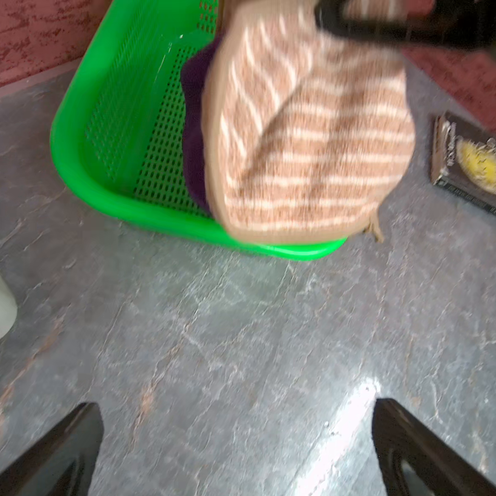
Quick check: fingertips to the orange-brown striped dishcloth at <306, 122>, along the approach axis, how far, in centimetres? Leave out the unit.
11.5

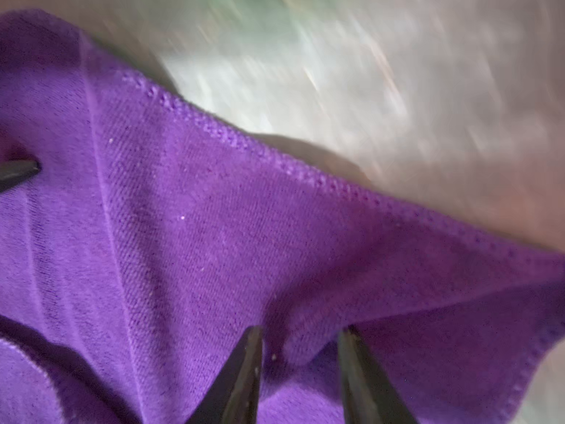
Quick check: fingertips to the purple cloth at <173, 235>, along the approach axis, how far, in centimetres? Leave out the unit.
2.5

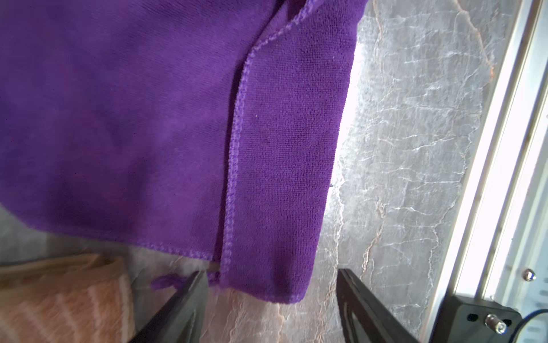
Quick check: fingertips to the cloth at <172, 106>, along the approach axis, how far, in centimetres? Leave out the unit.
5.6

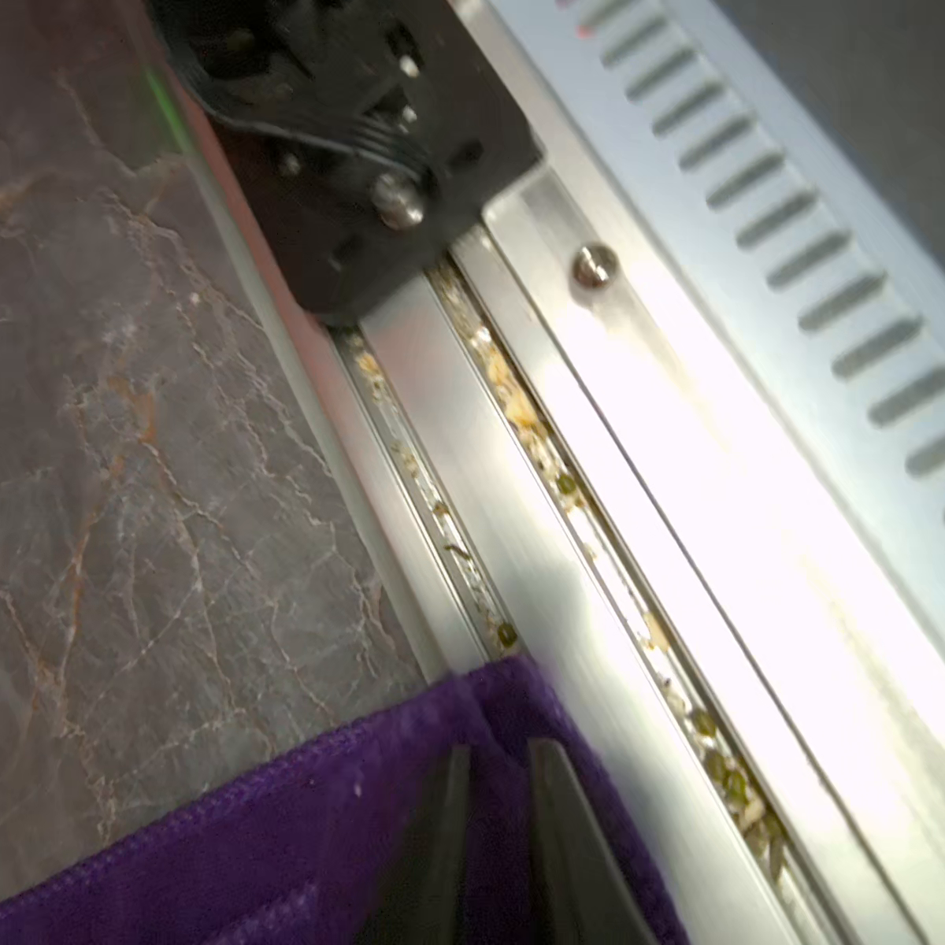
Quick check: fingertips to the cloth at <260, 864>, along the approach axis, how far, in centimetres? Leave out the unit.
1.0

